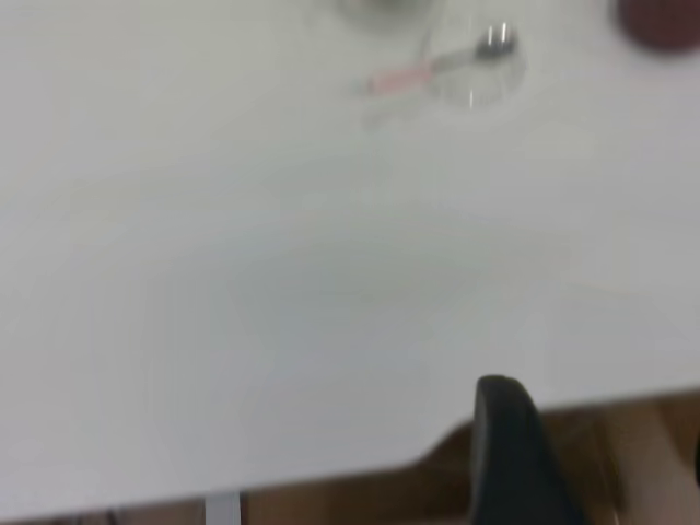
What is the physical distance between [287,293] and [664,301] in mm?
272

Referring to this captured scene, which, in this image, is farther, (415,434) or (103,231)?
(103,231)

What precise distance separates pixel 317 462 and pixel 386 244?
0.17m

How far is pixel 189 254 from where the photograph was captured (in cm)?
51.1

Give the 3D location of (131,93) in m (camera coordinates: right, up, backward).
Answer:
(-0.189, 0.148, -0.566)

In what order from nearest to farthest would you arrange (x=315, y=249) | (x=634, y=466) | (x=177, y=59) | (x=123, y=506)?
1. (x=123, y=506)
2. (x=315, y=249)
3. (x=177, y=59)
4. (x=634, y=466)

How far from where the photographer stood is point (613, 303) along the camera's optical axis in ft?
1.59

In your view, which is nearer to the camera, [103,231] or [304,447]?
[304,447]

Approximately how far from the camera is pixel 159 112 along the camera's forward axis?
1.832 feet

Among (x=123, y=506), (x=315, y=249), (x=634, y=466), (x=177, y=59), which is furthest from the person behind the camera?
(x=634, y=466)

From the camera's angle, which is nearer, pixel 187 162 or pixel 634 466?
pixel 187 162

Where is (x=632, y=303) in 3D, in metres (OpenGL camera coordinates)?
(0.197, -0.024, -0.483)

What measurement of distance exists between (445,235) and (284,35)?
0.759 feet

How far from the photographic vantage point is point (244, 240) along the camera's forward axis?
51.4 cm

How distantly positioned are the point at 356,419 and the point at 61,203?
0.942 ft

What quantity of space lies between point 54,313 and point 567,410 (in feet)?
1.23

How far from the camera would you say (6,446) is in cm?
46.2

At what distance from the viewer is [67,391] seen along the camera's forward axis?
18.72 inches

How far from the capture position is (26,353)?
48.7cm

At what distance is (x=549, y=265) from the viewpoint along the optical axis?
49.6 cm

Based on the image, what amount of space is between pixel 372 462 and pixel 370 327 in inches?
3.69

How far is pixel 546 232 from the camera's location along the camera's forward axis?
50.6cm

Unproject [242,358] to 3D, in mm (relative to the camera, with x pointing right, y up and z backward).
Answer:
(-83, -63, -480)
